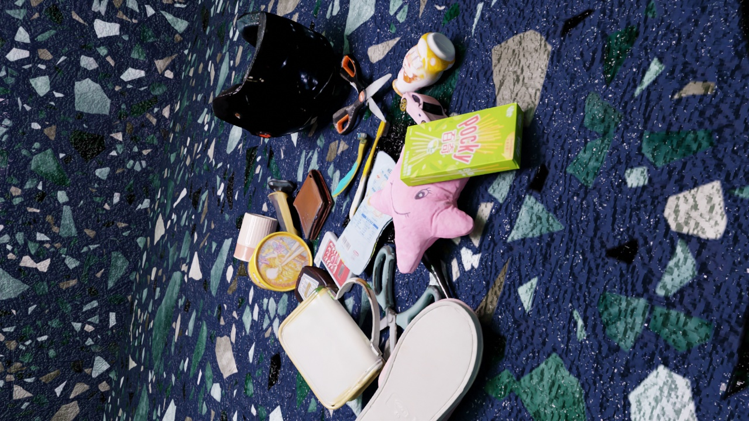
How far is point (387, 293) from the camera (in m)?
0.787
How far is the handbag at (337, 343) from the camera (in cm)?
83.6
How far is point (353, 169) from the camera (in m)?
0.974
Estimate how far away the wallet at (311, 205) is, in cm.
110.1
